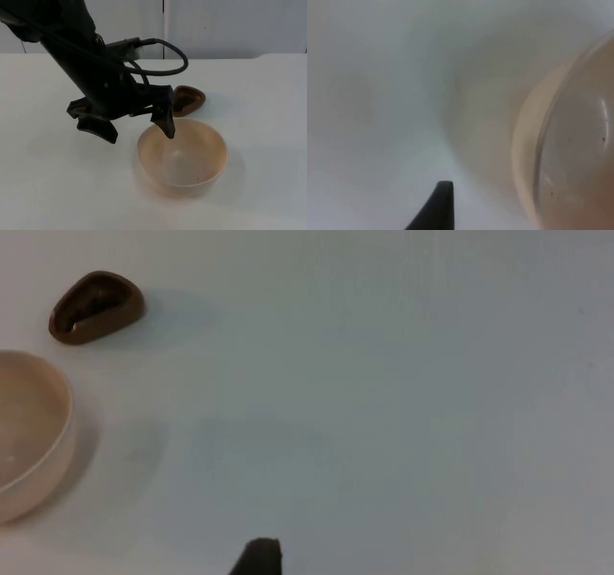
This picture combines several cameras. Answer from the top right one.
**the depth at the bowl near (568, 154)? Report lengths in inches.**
8.5 inches

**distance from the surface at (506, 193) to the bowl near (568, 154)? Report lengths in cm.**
5.5 centimetres

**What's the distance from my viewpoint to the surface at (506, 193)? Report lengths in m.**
0.205 metres

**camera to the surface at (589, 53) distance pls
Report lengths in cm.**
21.0 centimetres

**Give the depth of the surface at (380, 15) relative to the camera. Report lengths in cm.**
16.5 centimetres

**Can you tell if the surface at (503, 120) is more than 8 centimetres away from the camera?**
yes

